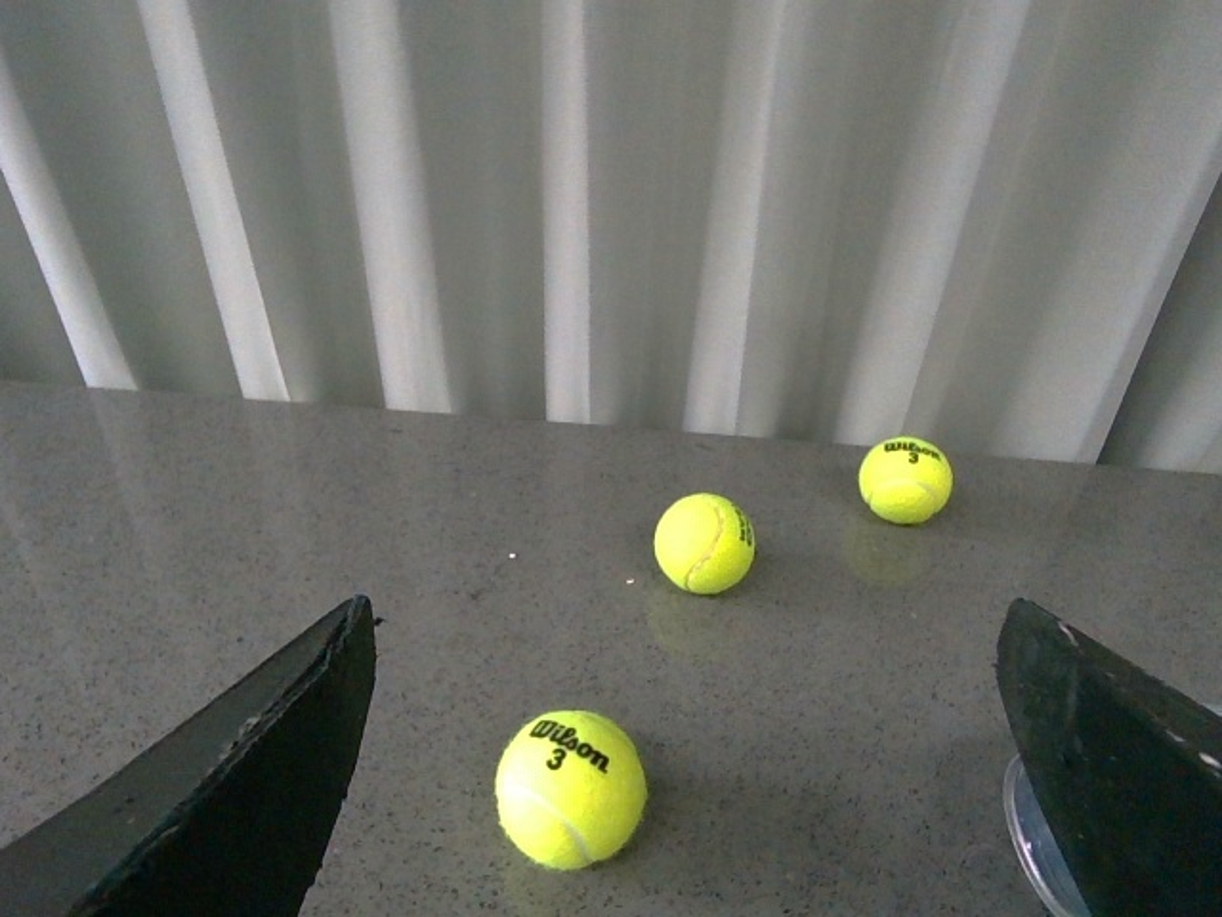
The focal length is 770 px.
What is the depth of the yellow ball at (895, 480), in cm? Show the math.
Physical size ≈ 6.7 cm
Endpoints: (860, 480), (951, 480)
Size in the image = 951 - 860 = 91 px
Distance from the camera = focal length × physical size / size in the image = 770 × 6.7 / 91 = 56.7 cm
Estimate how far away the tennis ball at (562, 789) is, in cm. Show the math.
Physical size ≈ 6.8 cm
Endpoints: (495, 789), (646, 789)
Size in the image = 646 - 495 = 151 px
Distance from the camera = focal length × physical size / size in the image = 770 × 6.8 / 151 = 34.7 cm
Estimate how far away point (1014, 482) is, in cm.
67.7
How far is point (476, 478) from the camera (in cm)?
63.2
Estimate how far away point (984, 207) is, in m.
0.591
